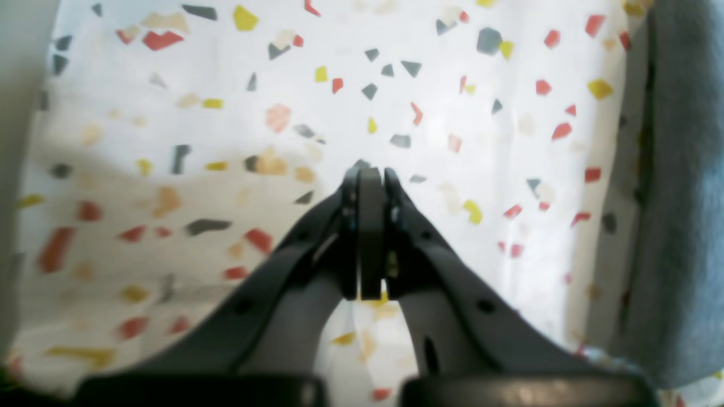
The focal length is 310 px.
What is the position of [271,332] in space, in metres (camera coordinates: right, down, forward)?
(-0.020, 0.026, 0.062)

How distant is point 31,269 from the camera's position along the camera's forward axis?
0.129 m

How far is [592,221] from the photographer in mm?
157

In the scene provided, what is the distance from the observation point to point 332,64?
5.90 inches

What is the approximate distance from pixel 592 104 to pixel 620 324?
11.5 centimetres

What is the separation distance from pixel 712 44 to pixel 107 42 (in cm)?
28.0

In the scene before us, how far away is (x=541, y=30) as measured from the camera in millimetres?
157

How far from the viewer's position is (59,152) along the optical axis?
13.3 centimetres

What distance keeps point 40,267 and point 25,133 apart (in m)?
0.062

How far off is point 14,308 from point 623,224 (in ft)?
0.938

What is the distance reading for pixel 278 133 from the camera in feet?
0.483

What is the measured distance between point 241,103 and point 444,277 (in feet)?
0.413

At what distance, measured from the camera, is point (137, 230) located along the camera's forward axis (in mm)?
138

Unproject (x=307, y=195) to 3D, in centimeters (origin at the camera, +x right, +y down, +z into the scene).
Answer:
(-2.9, -0.5, 14.8)

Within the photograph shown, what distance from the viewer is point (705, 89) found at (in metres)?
0.139

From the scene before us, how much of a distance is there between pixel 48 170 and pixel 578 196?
249 millimetres

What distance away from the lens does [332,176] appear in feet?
0.489

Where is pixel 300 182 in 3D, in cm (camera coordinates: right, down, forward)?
(-3.2, -1.2, 14.8)
